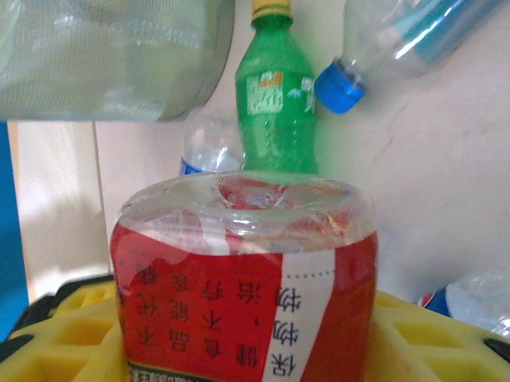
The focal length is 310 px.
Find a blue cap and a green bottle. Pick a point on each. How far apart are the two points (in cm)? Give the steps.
Blue cap: at (337, 93), depth ≈ 19.5 cm
Green bottle: at (275, 95), depth ≈ 21.3 cm
Difference across the image ≈ 3.8 cm
Depth difference = 21.3 - 19.5 = 1.8 cm
Distance = √(difference across the image² + depth difference²) = √(3.8² + 1.8²) = 4.2 cm
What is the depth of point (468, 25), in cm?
16.3
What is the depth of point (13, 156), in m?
0.556
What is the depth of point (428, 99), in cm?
19.5
